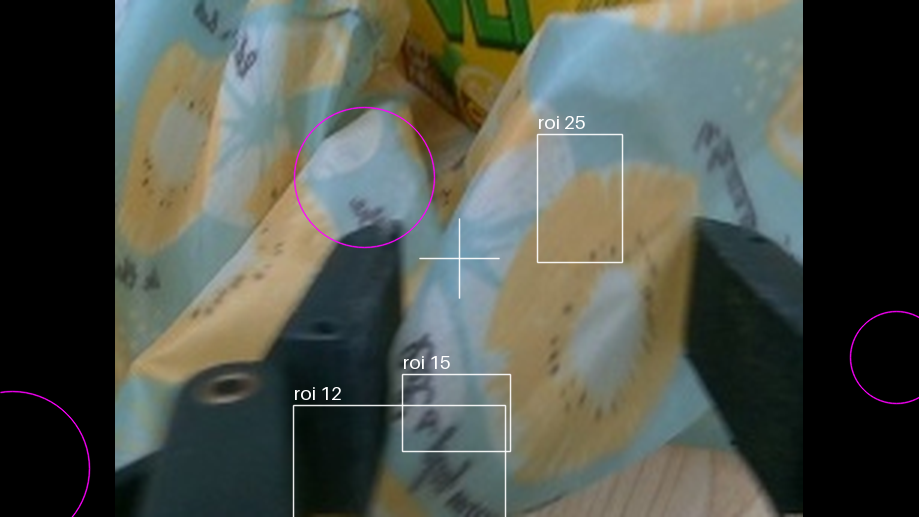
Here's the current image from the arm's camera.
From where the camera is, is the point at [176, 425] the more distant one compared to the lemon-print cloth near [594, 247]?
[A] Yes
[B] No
B
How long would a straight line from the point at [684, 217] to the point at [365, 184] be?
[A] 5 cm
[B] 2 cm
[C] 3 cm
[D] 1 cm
A
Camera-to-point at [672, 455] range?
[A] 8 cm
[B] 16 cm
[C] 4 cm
B
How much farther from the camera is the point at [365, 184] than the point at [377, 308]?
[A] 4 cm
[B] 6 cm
A
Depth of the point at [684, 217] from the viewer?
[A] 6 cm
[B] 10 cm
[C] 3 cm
B
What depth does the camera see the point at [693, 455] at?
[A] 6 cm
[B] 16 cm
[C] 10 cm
B
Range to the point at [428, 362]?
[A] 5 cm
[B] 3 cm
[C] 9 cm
C
